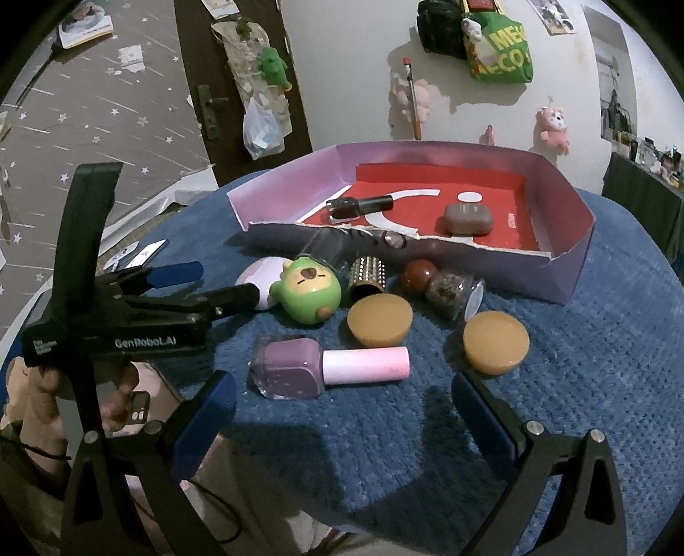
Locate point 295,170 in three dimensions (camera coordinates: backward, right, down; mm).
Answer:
(-318, -63, -170)

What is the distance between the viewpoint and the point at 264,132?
947 mm

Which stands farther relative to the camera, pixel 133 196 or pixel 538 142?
pixel 538 142

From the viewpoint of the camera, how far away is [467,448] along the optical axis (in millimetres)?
94

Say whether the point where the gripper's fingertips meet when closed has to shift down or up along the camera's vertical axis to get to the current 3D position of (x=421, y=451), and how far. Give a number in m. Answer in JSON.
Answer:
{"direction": "down", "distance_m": 0.033}

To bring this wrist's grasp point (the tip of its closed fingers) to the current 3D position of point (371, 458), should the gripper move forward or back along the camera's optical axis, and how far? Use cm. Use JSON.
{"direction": "back", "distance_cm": 2.8}

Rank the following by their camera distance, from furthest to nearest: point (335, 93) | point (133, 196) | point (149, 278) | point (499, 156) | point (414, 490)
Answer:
1. point (335, 93)
2. point (133, 196)
3. point (499, 156)
4. point (149, 278)
5. point (414, 490)

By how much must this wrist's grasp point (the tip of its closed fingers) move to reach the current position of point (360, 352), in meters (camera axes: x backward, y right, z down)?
(0.003, 0.007, -0.009)

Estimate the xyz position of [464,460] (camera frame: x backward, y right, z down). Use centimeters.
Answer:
(-9.0, 5.4, 7.2)

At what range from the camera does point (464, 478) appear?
84mm

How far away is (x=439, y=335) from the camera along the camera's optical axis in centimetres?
14.7

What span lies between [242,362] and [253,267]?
7.9 cm

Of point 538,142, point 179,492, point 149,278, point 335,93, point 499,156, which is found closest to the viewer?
point 179,492

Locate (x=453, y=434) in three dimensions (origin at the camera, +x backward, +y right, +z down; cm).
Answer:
(-10.1, 5.1, 6.3)

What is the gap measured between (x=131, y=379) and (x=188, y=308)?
87 millimetres

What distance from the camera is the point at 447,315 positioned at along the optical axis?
14.9 cm

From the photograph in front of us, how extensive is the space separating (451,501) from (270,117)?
128.7cm

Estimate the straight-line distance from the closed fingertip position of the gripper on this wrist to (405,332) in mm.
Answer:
37

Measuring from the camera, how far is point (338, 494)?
9.0 centimetres

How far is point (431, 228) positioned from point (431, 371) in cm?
16.2

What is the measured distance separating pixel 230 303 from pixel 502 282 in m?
0.178

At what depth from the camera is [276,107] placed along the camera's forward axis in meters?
1.047

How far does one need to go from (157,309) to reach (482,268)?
19.3cm

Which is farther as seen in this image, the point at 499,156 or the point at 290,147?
the point at 290,147

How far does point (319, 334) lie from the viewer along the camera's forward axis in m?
0.166

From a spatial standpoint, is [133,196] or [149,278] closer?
[149,278]

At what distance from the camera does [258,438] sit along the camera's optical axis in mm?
116
